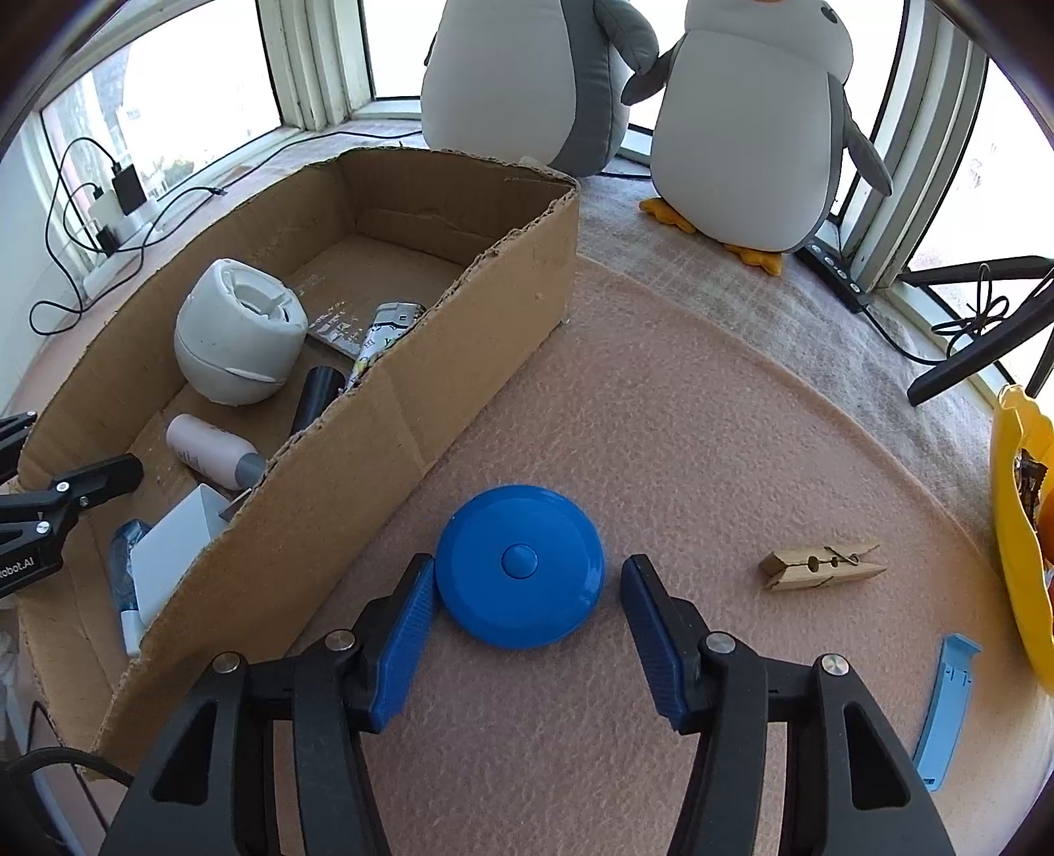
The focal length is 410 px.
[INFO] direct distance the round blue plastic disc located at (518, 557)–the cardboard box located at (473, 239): 15 centimetres
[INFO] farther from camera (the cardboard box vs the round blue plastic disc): The cardboard box
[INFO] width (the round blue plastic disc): 5 centimetres
